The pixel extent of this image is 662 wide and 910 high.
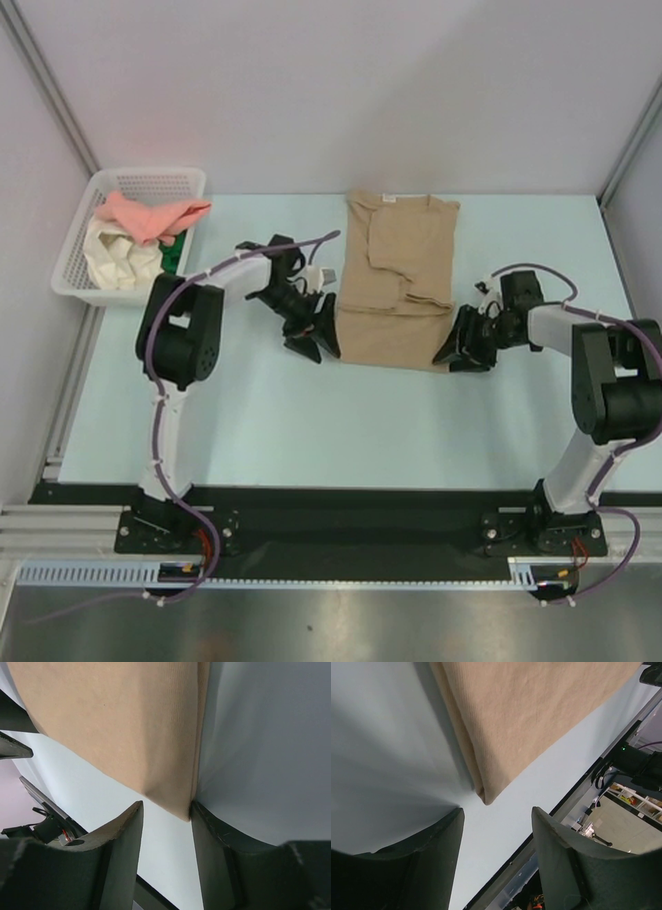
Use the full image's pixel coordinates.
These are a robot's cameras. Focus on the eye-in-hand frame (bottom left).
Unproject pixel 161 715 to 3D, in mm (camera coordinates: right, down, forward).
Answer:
(0, -42, 113)

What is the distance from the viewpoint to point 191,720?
0.353 ft

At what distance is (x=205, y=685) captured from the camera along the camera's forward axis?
0.096m

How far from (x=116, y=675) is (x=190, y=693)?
54 mm

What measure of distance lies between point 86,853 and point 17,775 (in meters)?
0.887

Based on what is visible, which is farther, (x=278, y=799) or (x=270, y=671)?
(x=278, y=799)

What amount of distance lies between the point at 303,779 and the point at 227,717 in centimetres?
4.9

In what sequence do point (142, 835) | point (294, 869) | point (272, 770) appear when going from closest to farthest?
point (294, 869) → point (272, 770) → point (142, 835)

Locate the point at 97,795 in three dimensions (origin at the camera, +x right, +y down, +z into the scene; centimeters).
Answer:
(-9.5, 1.1, 28.5)

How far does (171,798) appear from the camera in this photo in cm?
15.1

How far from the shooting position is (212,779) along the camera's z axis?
0.425ft

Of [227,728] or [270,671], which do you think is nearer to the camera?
[270,671]

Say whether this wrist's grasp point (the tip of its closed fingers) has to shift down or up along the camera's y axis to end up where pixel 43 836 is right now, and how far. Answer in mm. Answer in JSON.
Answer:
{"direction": "down", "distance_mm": 128}

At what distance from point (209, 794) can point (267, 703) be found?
68 mm

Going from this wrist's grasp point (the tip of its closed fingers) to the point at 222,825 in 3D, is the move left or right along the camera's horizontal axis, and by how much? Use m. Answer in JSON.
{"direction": "right", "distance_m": 0.029}

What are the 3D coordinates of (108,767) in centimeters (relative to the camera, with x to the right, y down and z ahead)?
(-5.2, -2.0, 19.1)

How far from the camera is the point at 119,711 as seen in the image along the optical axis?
0.138 m

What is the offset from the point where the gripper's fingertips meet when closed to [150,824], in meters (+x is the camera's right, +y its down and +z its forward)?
(-0.012, 0.025, 0.069)

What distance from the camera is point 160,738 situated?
12.4cm

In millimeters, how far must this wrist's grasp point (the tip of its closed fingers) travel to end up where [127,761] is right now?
50

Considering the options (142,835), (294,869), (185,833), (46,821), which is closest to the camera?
(294,869)

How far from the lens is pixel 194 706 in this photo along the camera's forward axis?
102 millimetres

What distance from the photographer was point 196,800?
146mm

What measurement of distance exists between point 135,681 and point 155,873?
0.246 meters

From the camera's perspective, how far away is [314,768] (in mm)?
87

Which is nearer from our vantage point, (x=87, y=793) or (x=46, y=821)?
(x=87, y=793)

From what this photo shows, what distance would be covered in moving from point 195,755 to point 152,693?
0.044m
